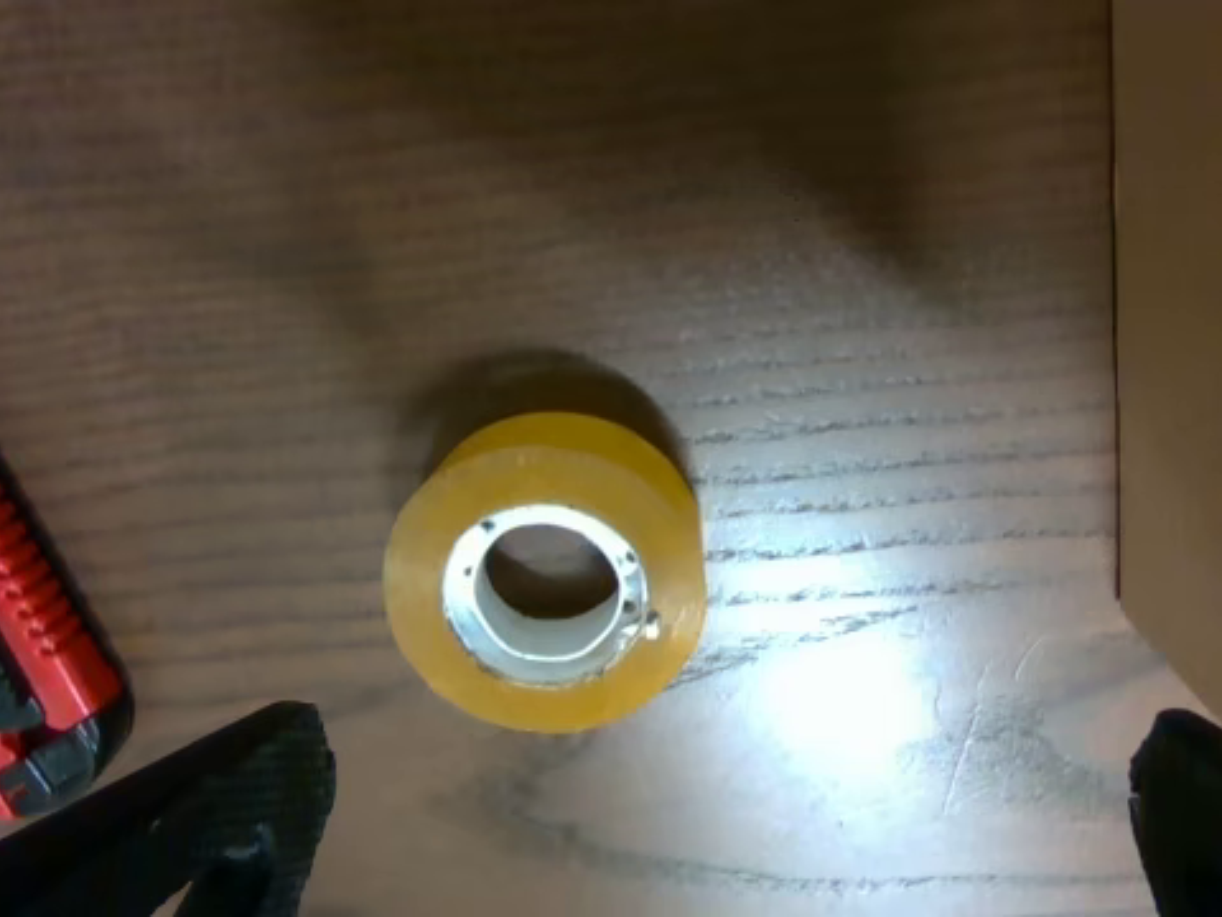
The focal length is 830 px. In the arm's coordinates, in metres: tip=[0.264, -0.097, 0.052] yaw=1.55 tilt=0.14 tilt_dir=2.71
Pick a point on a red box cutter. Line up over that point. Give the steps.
Red box cutter: at (14, 673)
Spot straight below the gripper: (704, 576)
Offset right in the picture ≈ -0.126 m
Offset up in the picture ≈ -0.025 m
Picture right, in the arm's axes = (cos(yaw), sin(yaw)) = (cos(1.55), sin(1.55)) = (0.021, 1.000)
Picture up, in the arm's axes = (-sin(yaw), cos(yaw)) = (-1.000, 0.021)
Move = offset right · picture right + offset up · picture up = -0.126 · (0.021, 1.000) + (-0.025) · (-1.000, 0.021) = (0.022, -0.127) m
New position = tip + move = (0.264, -0.097) + (0.022, -0.127) = (0.286, -0.224) m
Distance to move = √(0.022² + (-0.127)²) = 0.129 m
Already lined up (within 0.02 m)? 0.129 ≥ 0.02, so no
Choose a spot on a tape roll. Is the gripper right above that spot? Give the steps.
Tape roll: at (551, 469)
Spot straight below the gripper: (704, 576)
Offset right in the picture ≈ -0.024 m
Offset up in the picture ≈ 0.018 m
Picture right, in the arm's axes = (cos(yaw), sin(yaw)) = (cos(1.55), sin(1.55)) = (0.021, 1.000)
Picture up, in the arm's axes = (-sin(yaw), cos(yaw)) = (-1.000, 0.021)
Move = offset right · picture right + offset up · picture up = -0.024 · (0.021, 1.000) + 0.018 · (-1.000, 0.021) = (-0.019, -0.024) m
New position = tip + move = (0.264, -0.097) + (-0.019, -0.024) = (0.245, -0.121) m
Distance to move = √((-0.019)² + (-0.024)²) = 0.031 m
Lined up (within 0.02 m)? 0.031 ≥ 0.02, so no
